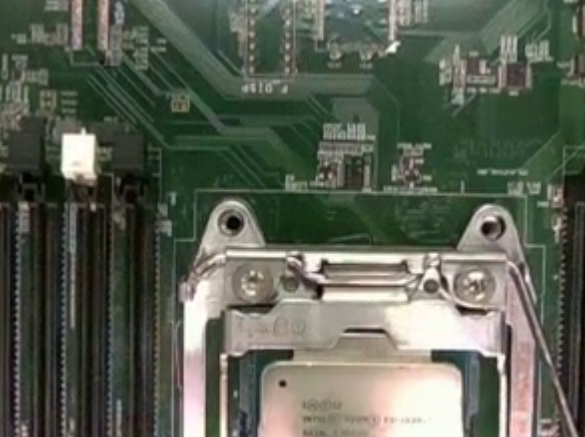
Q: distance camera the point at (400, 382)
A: About 163 mm.
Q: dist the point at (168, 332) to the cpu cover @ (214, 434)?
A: About 24 mm.
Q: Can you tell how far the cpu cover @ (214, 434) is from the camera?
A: About 168 mm.
